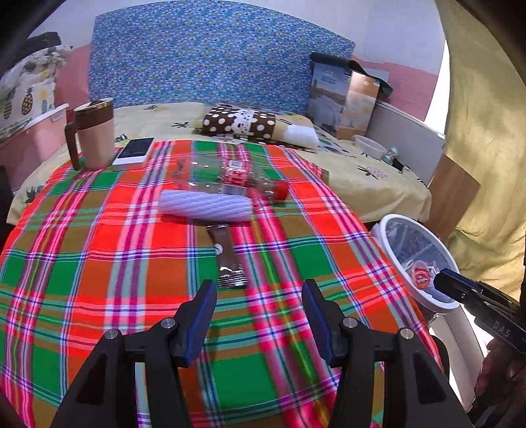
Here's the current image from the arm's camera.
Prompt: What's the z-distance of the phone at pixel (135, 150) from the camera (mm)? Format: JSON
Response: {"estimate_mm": 338}

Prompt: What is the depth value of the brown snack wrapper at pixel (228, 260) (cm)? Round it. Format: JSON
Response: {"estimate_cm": 20}

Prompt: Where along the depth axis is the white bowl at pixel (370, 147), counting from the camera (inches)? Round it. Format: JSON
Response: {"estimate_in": 39}

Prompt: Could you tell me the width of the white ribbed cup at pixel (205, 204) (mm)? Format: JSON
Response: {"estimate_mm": 33}

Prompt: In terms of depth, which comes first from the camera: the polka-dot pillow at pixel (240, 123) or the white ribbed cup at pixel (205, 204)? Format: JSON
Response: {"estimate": "white ribbed cup"}

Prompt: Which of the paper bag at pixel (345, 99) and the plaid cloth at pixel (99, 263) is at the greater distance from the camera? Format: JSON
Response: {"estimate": "paper bag"}

